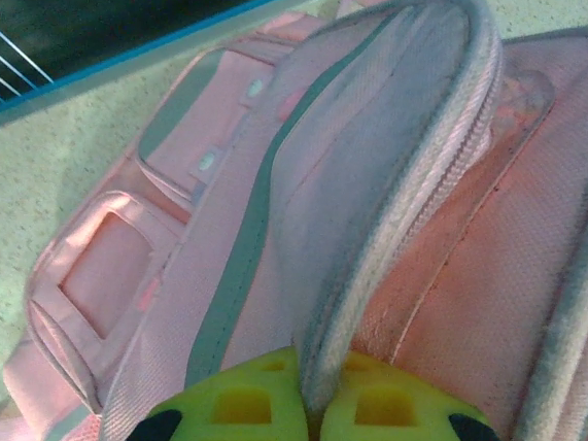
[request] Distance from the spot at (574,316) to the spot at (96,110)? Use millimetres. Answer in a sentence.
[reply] The straight-line distance between the spot at (96,110) and the spot at (574,316) is 443 millimetres.
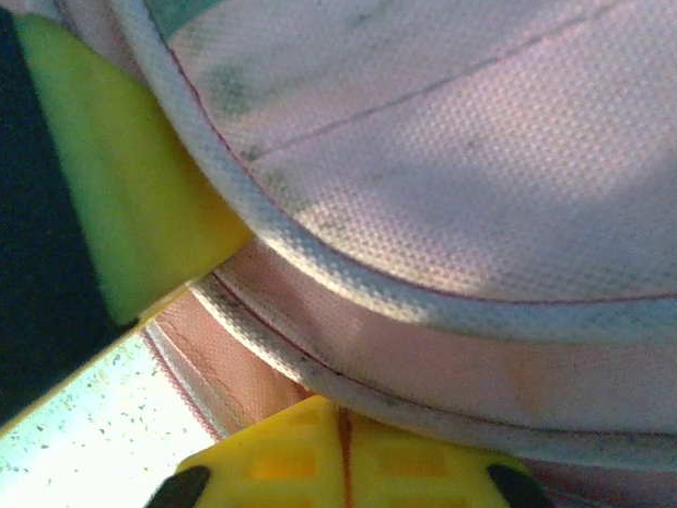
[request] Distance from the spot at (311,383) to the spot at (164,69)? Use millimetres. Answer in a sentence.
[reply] The straight-line distance between the spot at (164,69) and the spot at (311,383) is 55 millimetres.
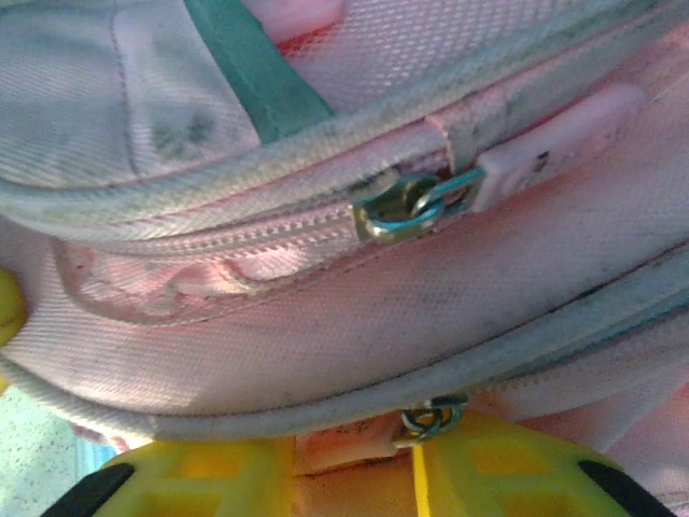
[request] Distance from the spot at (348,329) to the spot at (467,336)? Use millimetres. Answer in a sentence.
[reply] The straight-line distance between the spot at (467,336) and the spot at (348,329) is 19 millimetres.
